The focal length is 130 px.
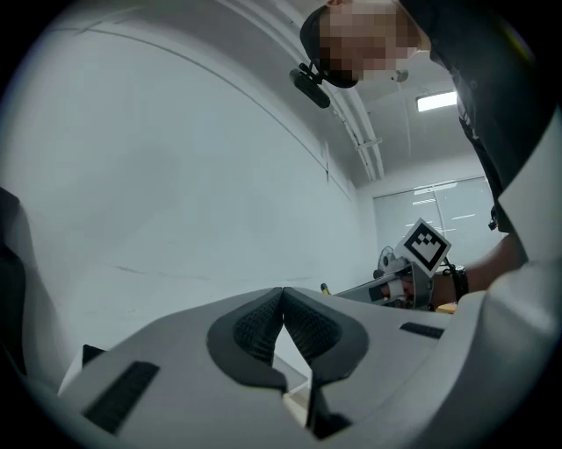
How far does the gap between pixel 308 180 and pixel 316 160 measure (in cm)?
30.7

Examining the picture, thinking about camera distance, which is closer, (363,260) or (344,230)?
(344,230)

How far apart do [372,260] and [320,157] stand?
1.597 metres

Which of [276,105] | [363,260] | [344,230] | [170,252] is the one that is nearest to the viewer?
[170,252]

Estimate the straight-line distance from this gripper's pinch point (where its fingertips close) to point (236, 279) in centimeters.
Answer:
46.1

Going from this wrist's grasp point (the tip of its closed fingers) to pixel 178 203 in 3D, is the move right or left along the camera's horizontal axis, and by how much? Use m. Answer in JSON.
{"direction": "left", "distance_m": 0.353}

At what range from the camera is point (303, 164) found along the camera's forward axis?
0.952 meters

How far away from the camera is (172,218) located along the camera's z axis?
35.9 cm

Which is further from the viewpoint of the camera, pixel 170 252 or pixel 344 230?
pixel 344 230

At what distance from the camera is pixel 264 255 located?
609 mm

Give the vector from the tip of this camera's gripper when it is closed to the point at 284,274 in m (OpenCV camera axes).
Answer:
(0.005, 0.217, 0.570)

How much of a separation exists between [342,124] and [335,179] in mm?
1113

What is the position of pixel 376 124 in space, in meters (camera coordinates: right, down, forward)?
(1.608, -1.697, 1.647)

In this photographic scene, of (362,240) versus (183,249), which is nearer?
(183,249)

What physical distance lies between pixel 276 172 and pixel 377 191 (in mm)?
1937

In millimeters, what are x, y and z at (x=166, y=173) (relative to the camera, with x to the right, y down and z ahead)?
(-389, -171, 349)

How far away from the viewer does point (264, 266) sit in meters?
0.601

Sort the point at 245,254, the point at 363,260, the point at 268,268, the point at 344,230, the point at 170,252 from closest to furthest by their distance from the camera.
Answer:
the point at 170,252 < the point at 245,254 < the point at 268,268 < the point at 344,230 < the point at 363,260

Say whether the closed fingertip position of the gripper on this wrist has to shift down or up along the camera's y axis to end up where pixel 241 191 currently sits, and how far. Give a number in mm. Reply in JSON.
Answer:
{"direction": "up", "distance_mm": 194}

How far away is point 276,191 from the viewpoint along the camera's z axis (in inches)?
28.12

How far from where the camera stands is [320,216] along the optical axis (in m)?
1.021

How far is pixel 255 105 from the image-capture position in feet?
2.199

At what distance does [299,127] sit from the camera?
1041 millimetres

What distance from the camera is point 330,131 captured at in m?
1.632

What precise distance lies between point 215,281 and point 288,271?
39.3 cm

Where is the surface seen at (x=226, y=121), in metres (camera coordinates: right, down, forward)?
(-0.267, -0.502, 0.527)

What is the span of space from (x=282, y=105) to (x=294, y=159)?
0.542 m
